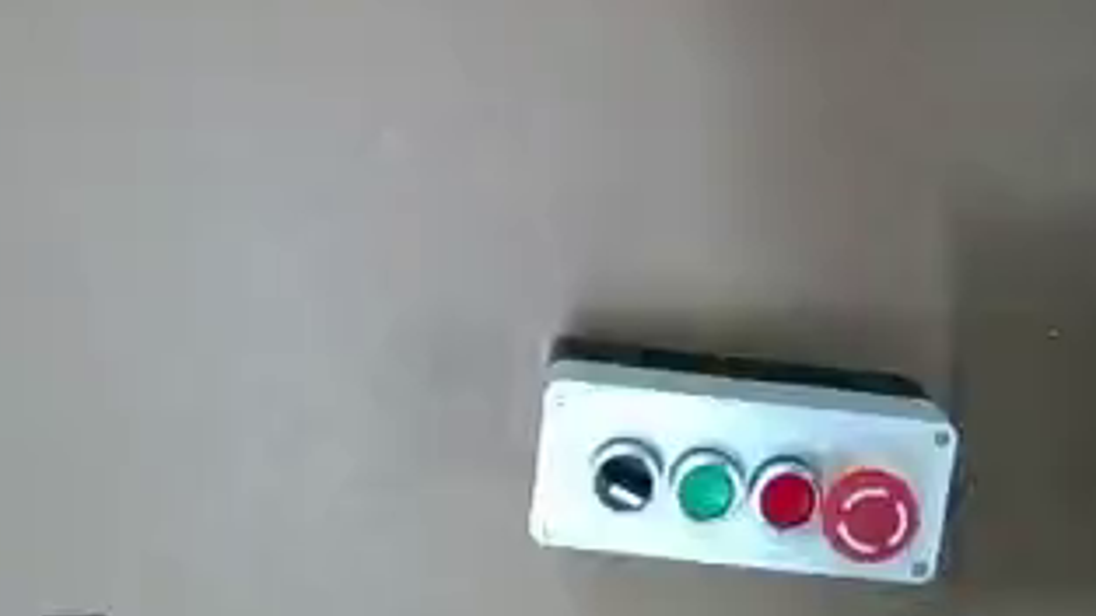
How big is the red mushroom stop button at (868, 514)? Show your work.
True size ≈ 3.8 cm
Edges: (824, 514), (919, 514)
Size in the image = 919 - 824 = 95 px
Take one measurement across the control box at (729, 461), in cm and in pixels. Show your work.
True size ≈ 17.1 cm
Edges: (542, 440), (956, 487)
Size in the image = √((956 - 542)² + (487 - 440)²) = 417 px
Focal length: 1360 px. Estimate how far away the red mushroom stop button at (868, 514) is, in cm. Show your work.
Distance from the camera = focal length × true size / size in the image = 1360 × 3.8 / 95 = 54.4 cm
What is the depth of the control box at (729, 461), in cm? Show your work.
Distance from the camera = focal length × true size / size in the image = 1360 × 17.1 / 417 = 55.8 cm
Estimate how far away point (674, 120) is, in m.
0.60
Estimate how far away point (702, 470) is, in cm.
54.9
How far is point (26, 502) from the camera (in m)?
0.63
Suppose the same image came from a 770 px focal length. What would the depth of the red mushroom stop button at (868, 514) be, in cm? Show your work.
Distance from the camera = focal length × true size / size in the image = 770 × 3.8 / 95 = 30.8 cm
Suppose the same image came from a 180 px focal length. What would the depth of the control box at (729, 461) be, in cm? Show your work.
Distance from the camera = focal length × true size / size in the image = 180 × 17.1 / 417 = 7.4 cm
